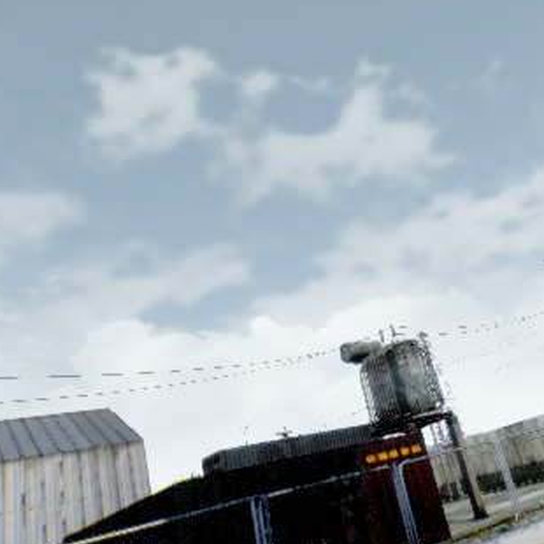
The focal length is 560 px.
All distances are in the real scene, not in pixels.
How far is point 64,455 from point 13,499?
4.92m

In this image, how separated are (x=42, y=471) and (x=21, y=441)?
19.7 ft

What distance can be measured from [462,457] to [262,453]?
17922mm

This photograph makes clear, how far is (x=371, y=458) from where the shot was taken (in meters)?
16.5

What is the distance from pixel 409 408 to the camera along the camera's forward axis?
816 inches

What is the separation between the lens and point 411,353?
69.9ft

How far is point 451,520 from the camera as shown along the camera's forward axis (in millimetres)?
22405

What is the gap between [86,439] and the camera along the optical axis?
193 ft

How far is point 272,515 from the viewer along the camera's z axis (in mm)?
14616

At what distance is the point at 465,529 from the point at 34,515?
143ft

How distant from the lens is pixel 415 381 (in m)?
20.9

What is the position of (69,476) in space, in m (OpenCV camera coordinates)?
(-16.90, 17.58, 54.45)

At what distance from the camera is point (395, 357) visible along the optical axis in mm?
21447

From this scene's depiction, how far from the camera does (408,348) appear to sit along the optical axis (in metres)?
21.4

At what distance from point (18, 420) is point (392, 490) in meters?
57.5

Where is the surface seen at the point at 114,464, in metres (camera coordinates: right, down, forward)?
(-13.63, 17.39, 56.50)

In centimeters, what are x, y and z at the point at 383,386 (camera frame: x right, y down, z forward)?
(455, 446, 2204)
